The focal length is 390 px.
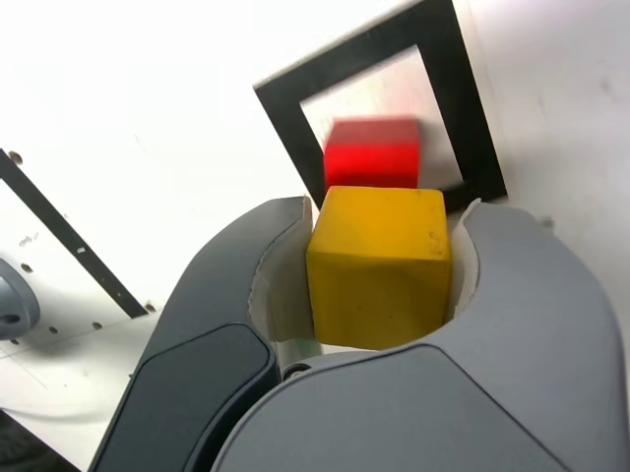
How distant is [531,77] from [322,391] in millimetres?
175

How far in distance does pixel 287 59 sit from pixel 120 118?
4.10 inches

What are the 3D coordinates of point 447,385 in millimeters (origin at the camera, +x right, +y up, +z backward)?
(20, -22, -56)

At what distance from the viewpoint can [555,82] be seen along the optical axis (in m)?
0.17

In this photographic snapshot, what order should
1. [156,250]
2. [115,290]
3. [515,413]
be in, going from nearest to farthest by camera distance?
[515,413] < [156,250] < [115,290]

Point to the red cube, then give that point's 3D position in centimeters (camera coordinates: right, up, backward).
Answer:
[372,155], at (2.5, 3.3, -15.8)

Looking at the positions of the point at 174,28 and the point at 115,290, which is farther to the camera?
the point at 115,290

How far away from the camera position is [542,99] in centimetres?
17.3

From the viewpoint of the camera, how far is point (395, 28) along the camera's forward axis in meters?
0.17

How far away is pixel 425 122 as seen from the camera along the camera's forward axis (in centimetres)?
18.8

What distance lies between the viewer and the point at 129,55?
0.645 feet

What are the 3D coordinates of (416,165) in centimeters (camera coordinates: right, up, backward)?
(4.2, 2.9, -15.5)

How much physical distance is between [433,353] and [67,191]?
0.27 meters

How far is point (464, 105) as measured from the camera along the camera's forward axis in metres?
0.18

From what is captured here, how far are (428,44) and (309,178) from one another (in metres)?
0.09

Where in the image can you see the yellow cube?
[381,266]

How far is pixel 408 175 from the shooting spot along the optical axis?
0.16m

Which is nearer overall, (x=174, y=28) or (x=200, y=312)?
(x=200, y=312)

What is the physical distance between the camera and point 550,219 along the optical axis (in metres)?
0.20
